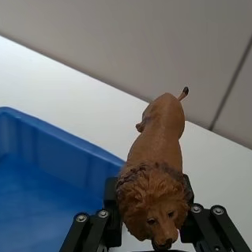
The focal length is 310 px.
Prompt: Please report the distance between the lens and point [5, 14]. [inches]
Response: approx. 23.8 in

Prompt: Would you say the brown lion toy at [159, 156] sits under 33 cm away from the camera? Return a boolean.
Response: true

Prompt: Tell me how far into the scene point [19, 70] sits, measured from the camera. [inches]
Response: approx. 21.7 in

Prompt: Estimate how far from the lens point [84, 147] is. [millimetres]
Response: approx. 343 mm

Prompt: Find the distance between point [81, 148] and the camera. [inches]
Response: approx. 13.5 in

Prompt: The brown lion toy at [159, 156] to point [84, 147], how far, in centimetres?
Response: approx. 20.5 cm

